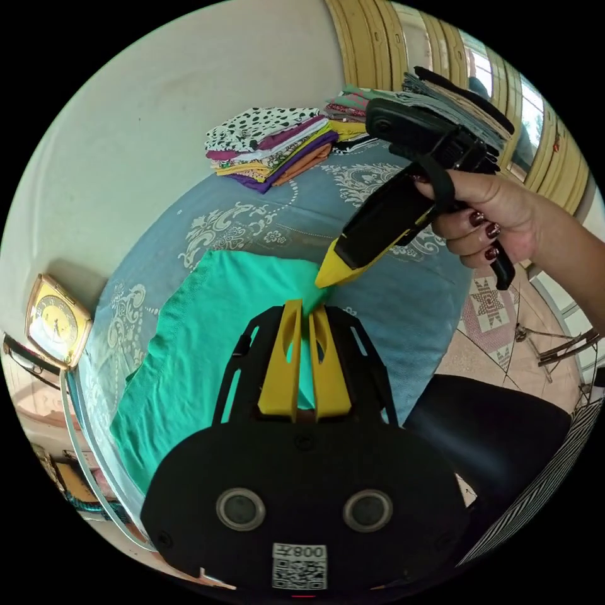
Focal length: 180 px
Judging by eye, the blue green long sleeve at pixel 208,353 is 30 cm from the camera.
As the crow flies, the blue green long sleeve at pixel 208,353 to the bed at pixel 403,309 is 37 cm.
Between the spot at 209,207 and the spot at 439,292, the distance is 74 cm.
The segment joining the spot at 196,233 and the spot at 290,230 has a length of 33 cm.
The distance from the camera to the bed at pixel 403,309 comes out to 29 cm.
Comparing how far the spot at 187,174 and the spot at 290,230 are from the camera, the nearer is the spot at 290,230.
